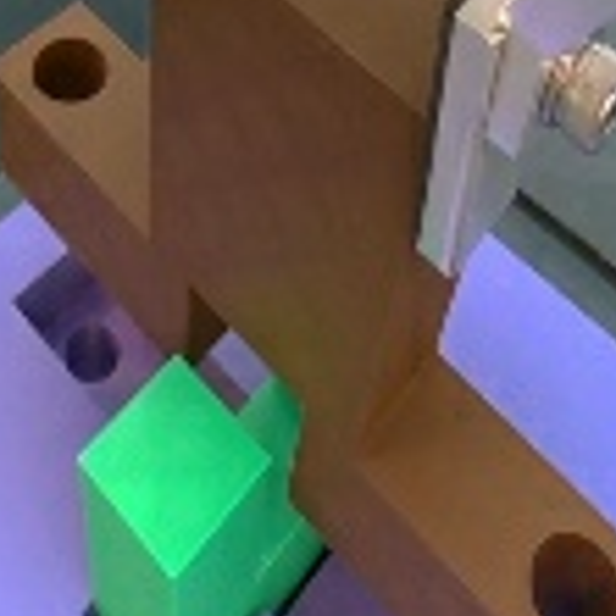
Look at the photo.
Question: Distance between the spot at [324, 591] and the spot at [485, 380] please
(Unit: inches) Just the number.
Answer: 2.8

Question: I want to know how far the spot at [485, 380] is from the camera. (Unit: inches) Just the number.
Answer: 10.9

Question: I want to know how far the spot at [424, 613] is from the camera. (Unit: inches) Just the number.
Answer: 7.2

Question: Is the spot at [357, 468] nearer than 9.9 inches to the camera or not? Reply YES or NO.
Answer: YES

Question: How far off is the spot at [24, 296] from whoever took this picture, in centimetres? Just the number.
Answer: 27.3

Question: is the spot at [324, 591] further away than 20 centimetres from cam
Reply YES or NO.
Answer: YES

